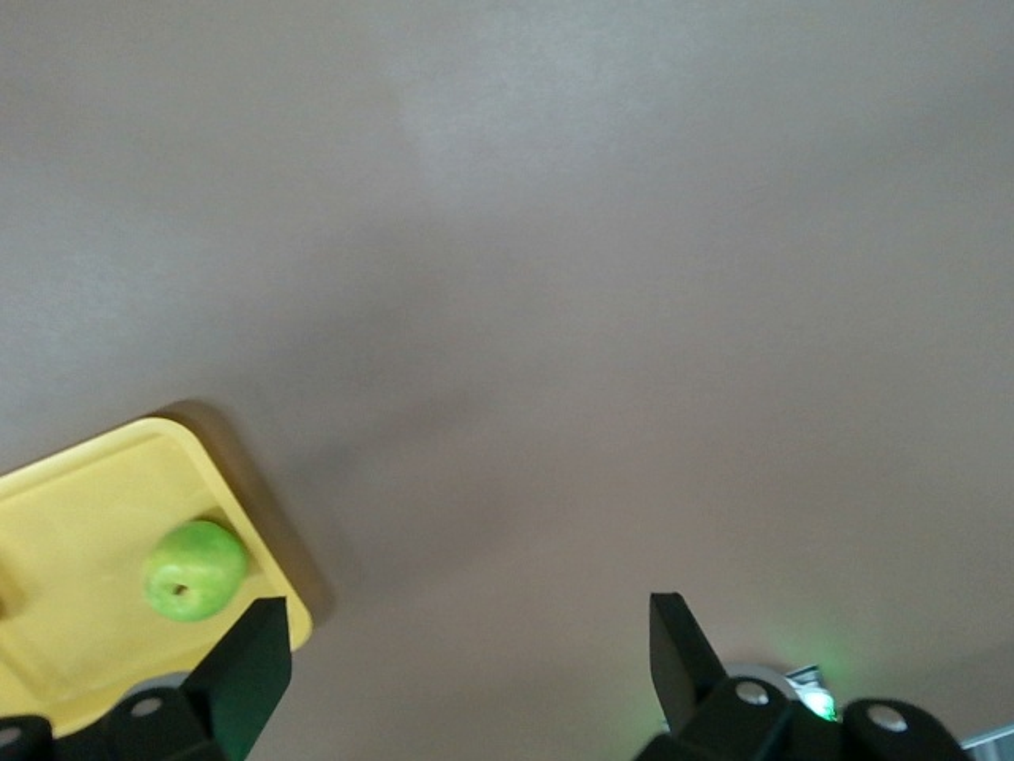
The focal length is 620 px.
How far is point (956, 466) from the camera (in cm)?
61.4
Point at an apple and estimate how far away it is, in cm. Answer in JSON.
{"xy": [192, 571], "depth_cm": 50.7}
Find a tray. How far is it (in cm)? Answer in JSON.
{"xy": [70, 514], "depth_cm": 55.2}
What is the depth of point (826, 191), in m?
0.51
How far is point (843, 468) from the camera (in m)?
0.60
